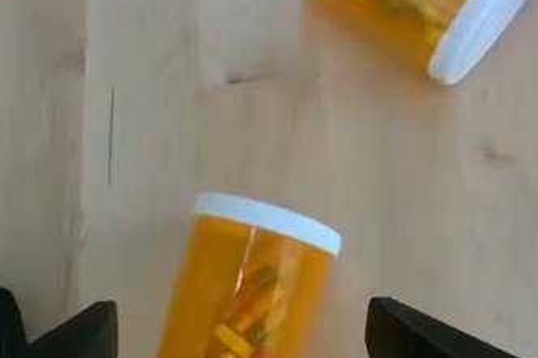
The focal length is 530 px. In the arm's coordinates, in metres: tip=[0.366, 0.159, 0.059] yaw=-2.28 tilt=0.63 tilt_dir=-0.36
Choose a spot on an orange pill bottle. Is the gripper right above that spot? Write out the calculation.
Orange pill bottle: pixel (234, 332)
Where the gripper would land: (279, 339)
Error right in the image ≈ -0.013 m
Error up in the image ≈ 0.002 m
Image right, in the arm's axes = (cos(yaw), sin(yaw)) = (cos(-2.28), sin(-2.28)) = (-0.651, -0.759)
Image up, in the arm's axes = (-sin(yaw), cos(yaw)) = (0.759, -0.651)
Move = error right · image right + error up · image up = -0.013 · (-0.651, -0.759) + 0.002 · (0.759, -0.651) = (0.010, 0.009) m
New position = tip + move = (0.366, 0.159) + (0.010, 0.009) = (0.376, 0.168) m
Length of the move = √(0.010² + 0.009²) = 0.013 m
Lined up (within 0.02 m)? 0.013 < 0.02, so yes
